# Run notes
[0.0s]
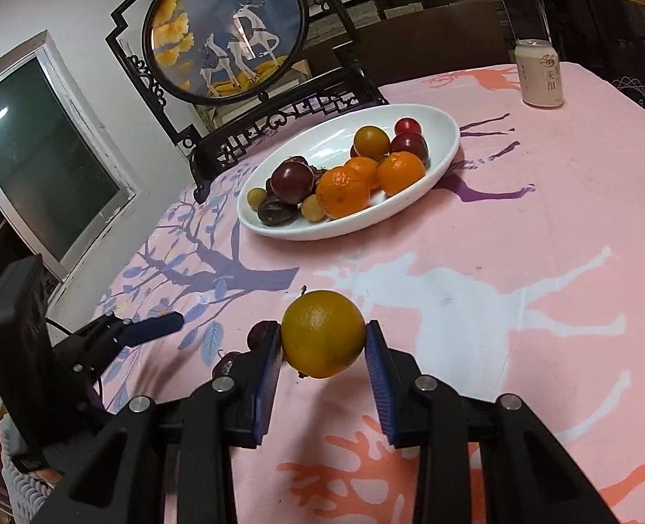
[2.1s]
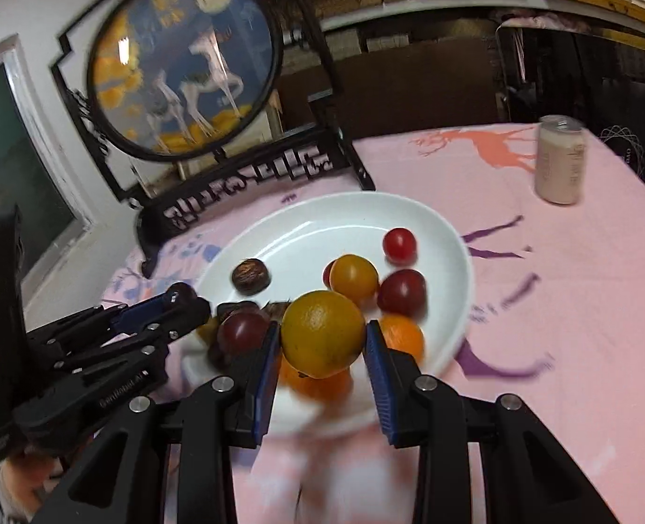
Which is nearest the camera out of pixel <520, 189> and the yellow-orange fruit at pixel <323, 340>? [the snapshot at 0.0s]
the yellow-orange fruit at pixel <323, 340>
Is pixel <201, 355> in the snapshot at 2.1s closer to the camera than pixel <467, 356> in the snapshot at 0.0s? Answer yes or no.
no
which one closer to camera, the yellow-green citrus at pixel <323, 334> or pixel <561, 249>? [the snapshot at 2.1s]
the yellow-green citrus at pixel <323, 334>
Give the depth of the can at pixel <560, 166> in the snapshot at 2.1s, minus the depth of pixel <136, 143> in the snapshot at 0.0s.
-891 mm
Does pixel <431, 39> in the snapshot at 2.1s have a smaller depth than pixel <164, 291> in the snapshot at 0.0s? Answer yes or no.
no
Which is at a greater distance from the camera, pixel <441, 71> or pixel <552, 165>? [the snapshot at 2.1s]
pixel <441, 71>
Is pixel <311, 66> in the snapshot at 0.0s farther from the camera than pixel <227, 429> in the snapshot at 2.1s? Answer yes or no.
yes
